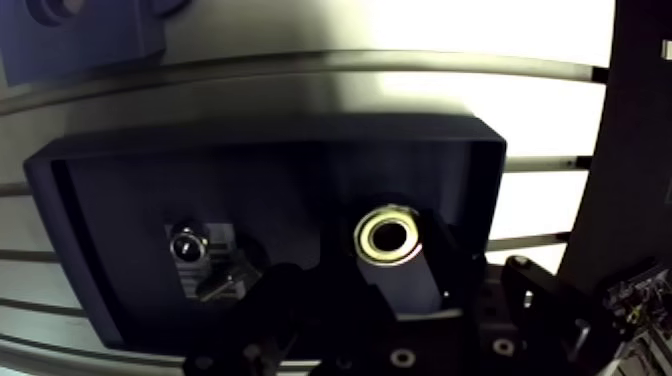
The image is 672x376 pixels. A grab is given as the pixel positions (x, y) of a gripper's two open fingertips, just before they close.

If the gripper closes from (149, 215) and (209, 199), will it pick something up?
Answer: No

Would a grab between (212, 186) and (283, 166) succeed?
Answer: No

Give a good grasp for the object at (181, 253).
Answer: [[160, 243], [227, 226]]

